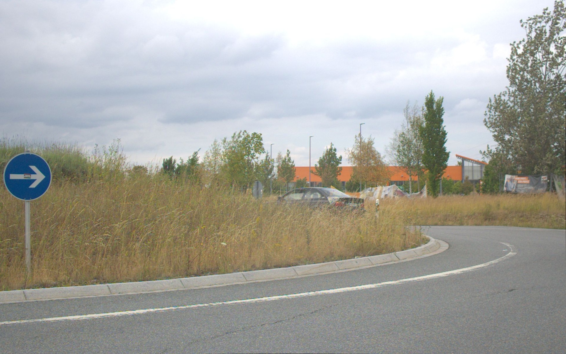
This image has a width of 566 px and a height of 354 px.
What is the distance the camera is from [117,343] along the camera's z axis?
840 centimetres

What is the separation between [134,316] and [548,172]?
45351 mm

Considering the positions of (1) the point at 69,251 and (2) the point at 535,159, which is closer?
(1) the point at 69,251

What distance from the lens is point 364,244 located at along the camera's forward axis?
16562mm

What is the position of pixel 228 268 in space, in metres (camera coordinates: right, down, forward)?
(-0.68, 1.24, 13.23)

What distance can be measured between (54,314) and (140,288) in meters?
1.93

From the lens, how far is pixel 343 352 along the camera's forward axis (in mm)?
8017

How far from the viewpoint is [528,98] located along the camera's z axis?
169 feet

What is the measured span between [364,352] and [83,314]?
3378mm

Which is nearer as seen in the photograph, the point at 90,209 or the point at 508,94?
the point at 90,209

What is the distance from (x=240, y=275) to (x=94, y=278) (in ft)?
6.20

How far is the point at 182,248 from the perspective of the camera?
45.0ft

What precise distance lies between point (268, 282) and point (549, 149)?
40651mm

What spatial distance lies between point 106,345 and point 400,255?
8472mm

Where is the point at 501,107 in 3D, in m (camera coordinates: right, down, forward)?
(11.77, -3.48, 53.87)

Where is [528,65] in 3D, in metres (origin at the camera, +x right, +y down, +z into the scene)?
(13.04, -5.67, 53.30)

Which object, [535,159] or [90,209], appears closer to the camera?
[90,209]

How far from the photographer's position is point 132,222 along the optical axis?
622 inches

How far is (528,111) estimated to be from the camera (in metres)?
52.1

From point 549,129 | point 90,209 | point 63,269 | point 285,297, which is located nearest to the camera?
point 285,297

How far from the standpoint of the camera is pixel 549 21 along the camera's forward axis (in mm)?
51704

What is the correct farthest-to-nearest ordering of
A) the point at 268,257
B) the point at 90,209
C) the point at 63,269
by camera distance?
1. the point at 90,209
2. the point at 268,257
3. the point at 63,269

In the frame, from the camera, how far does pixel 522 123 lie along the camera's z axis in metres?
51.3
